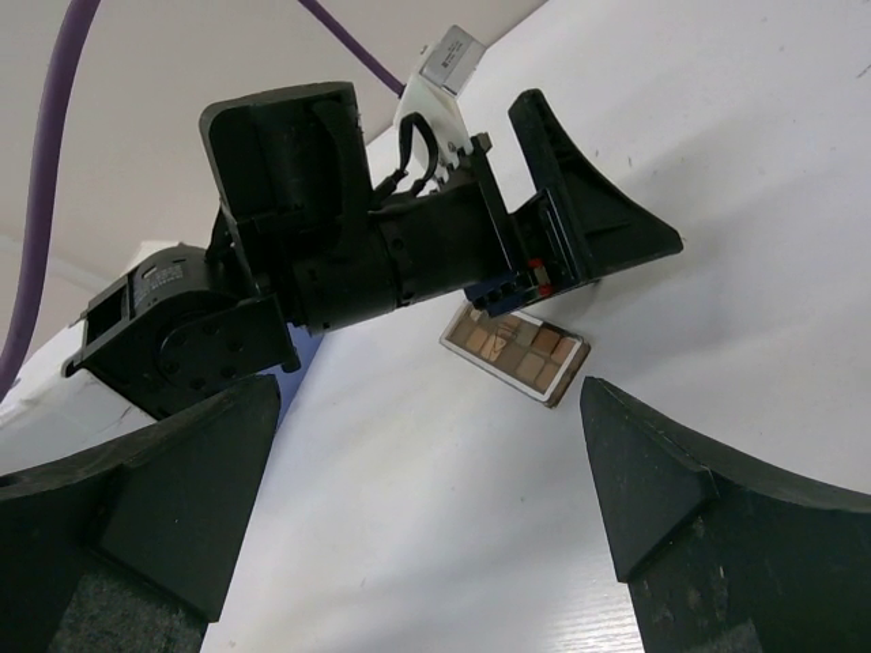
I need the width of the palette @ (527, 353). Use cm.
About 5.0cm, judging by the image.

